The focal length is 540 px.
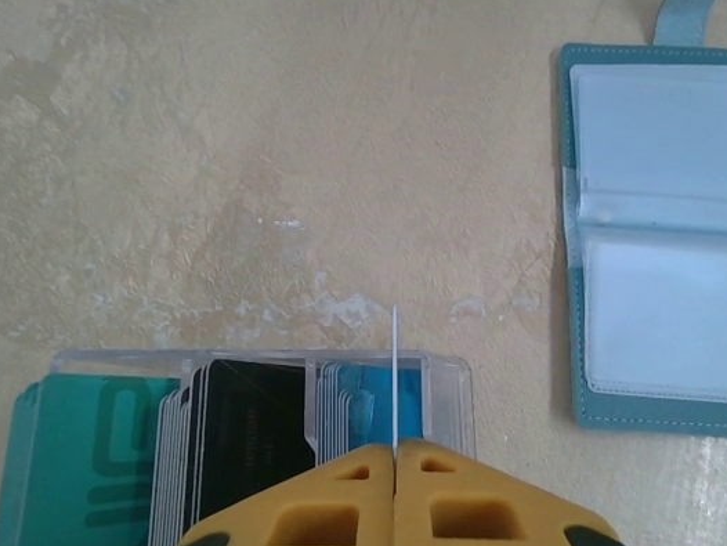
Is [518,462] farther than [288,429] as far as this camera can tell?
Yes

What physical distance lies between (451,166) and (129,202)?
0.439 feet

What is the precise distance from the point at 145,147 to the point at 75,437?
13.6 centimetres

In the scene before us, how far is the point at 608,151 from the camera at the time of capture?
209 millimetres

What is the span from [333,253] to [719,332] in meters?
0.15

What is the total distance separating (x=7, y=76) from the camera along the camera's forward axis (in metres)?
0.25

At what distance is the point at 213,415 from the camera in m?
0.14

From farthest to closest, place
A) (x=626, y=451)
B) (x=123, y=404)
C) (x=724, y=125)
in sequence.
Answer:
(x=724, y=125) > (x=626, y=451) > (x=123, y=404)

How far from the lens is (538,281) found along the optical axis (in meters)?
0.20

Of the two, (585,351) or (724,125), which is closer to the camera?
(585,351)

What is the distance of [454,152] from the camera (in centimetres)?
22.1

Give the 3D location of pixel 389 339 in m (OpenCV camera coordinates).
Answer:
(0.010, 0.025, 0.204)

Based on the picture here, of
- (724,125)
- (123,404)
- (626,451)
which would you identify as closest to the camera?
(123,404)

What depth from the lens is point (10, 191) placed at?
231mm

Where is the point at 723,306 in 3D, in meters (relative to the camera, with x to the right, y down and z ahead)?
(0.133, 0.012, 0.191)

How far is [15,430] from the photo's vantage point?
0.436 ft

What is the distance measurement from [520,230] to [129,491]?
15.9cm

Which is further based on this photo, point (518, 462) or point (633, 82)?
point (633, 82)

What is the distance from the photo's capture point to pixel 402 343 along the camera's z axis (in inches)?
7.98

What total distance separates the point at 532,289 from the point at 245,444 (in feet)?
0.39

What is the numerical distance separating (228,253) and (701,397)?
0.603 ft

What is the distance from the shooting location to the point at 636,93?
0.22 m

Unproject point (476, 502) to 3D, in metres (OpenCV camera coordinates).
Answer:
(0.015, 0.030, 0.070)
